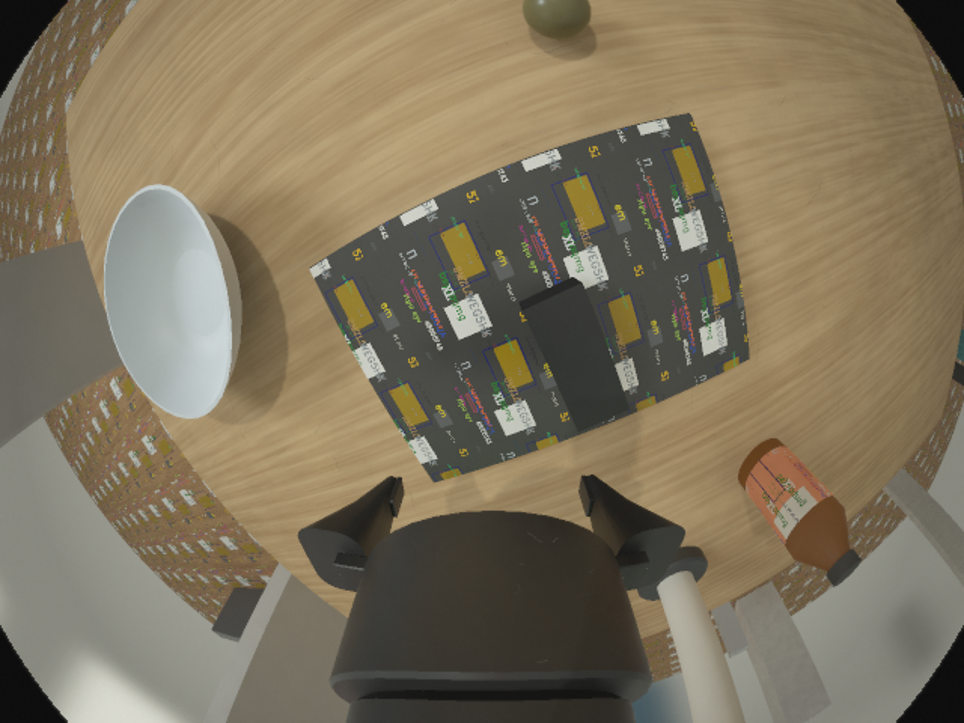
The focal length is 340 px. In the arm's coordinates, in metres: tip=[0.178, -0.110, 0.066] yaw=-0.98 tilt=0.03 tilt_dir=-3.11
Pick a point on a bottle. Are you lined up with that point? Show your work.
Bottle: at (799, 509)
Going straight down, the gripper lands at: (492, 409)
Error right in the image ~ 0.243 m
Error up in the image ~ -0.072 m
Image right, in the arm's axes = (cos(yaw), sin(yaw)) = (cos(-0.98), sin(-0.98)) = (0.557, -0.830)
Image up, in the arm's axes = (-sin(yaw), cos(yaw)) = (0.830, 0.557)
Move = error right * image right + error up * image up = 0.243 * (0.557, -0.830) + (-0.072) * (0.830, 0.557) = (0.076, -0.242) m
New position = tip + move = (0.178, -0.110) + (0.076, -0.242) = (0.254, -0.352) m
Distance to move = sqrt(0.076**2 + (-0.242)**2) = 0.254 m
Lined up (within 0.02 m)? 0.254 >= 0.02, so no
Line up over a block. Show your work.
Block: at (576, 353)
Going straight down, the gripper lands at: (492, 409)
Error right in the image ~ 0.043 m
Error up in the image ~ 0.045 m
Image right, in the arm's axes = (cos(yaw), sin(yaw)) = (cos(-0.98), sin(-0.98)) = (0.557, -0.830)
Image up, in the arm's axes = (-sin(yaw), cos(yaw)) = (0.830, 0.557)
Move = error right * image right + error up * image up = 0.043 * (0.557, -0.830) + 0.045 * (0.830, 0.557) = (0.061, -0.011) m
New position = tip + move = (0.178, -0.110) + (0.061, -0.011) = (0.239, -0.121) m
Distance to move = sqrt(0.061**2 + (-0.011)**2) = 0.062 m
Lined up to begin with (within 0.02 m)? 0.062 >= 0.02, so no
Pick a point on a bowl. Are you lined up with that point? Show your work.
Bowl: at (172, 300)
Going straight down, the gripper lands at: (492, 409)
Error right in the image ~ -0.272 m
Error up in the image ~ 0.083 m
Image right, in the arm's axes = (cos(yaw), sin(yaw)) = (cos(-0.98), sin(-0.98)) = (0.557, -0.830)
Image up, in the arm's axes = (-sin(yaw), cos(yaw)) = (0.830, 0.557)
Move = error right * image right + error up * image up = -0.272 * (0.557, -0.830) + 0.083 * (0.830, 0.557) = (-0.083, 0.272) m
New position = tip + move = (0.178, -0.110) + (-0.083, 0.272) = (0.095, 0.162) m
Distance to move = sqrt((-0.083)**2 + 0.272**2) = 0.284 m
Lined up (within 0.02 m)? 0.284 >= 0.02, so no
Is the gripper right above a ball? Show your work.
Ball: at (558, 17)
Going straight down, the gripper lands at: (492, 409)
Error right in the image ~ 0.039 m
Error up in the image ~ 0.230 m
Image right, in the arm's axes = (cos(yaw), sin(yaw)) = (cos(-0.98), sin(-0.98)) = (0.557, -0.830)
Image up, in the arm's axes = (-sin(yaw), cos(yaw)) = (0.830, 0.557)
Move = error right * image right + error up * image up = 0.039 * (0.557, -0.830) + 0.230 * (0.830, 0.557) = (0.213, 0.096) m
New position = tip + move = (0.178, -0.110) + (0.213, 0.096) = (0.391, -0.014) m
Distance to move = sqrt(0.213**2 + 0.096**2) = 0.234 m
Lined up (within 0.02 m)? 0.234 >= 0.02, so no
